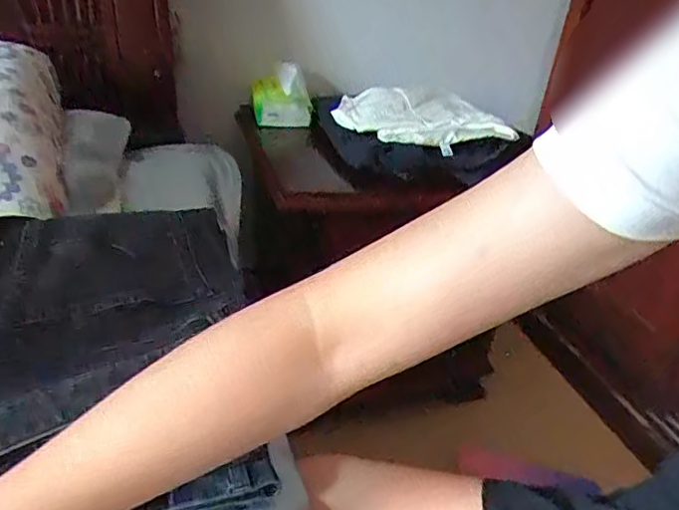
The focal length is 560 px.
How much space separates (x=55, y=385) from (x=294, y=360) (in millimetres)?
198

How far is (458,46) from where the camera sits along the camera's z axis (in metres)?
1.461

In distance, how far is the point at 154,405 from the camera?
264 mm

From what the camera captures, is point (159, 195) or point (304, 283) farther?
point (159, 195)

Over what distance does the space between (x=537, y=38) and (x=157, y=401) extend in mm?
1698

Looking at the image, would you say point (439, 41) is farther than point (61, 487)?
Yes

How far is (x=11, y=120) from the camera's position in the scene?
1.891ft

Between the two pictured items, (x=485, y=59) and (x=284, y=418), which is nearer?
(x=284, y=418)

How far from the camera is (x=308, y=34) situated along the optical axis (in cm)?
96.7

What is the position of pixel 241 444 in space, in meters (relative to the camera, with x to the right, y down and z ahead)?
(-0.050, 0.096, 0.285)

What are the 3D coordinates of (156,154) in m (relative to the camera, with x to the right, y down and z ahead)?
(-0.271, -0.148, 0.833)

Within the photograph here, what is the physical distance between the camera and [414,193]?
0.895 meters

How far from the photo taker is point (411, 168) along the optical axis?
0.897 metres

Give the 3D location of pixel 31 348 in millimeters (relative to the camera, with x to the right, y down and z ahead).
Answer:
(-228, 69, 417)

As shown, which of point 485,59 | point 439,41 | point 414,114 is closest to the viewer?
point 414,114

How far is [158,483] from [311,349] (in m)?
0.100

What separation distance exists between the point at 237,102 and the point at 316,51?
0.172 meters

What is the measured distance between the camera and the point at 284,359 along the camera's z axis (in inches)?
10.84

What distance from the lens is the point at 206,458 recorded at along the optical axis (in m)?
0.281

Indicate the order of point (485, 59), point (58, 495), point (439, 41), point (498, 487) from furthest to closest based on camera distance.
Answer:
1. point (485, 59)
2. point (439, 41)
3. point (498, 487)
4. point (58, 495)

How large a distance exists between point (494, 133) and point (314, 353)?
76.8 cm

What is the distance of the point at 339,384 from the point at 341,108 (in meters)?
0.804

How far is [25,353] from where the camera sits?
412mm
